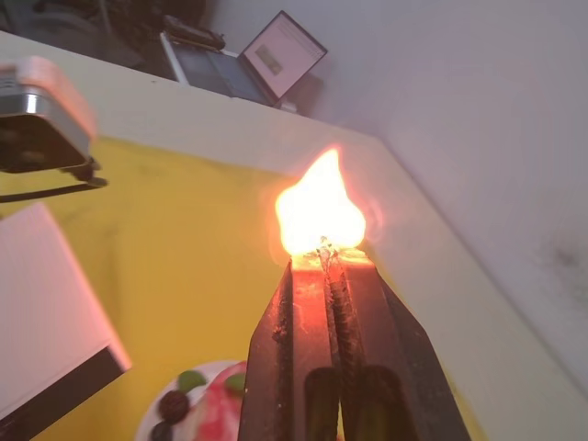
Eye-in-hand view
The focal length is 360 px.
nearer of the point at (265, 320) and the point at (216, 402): the point at (265, 320)
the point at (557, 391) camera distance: 48 centimetres
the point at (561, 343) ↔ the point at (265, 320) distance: 63 centimetres
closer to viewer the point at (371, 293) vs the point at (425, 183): the point at (371, 293)
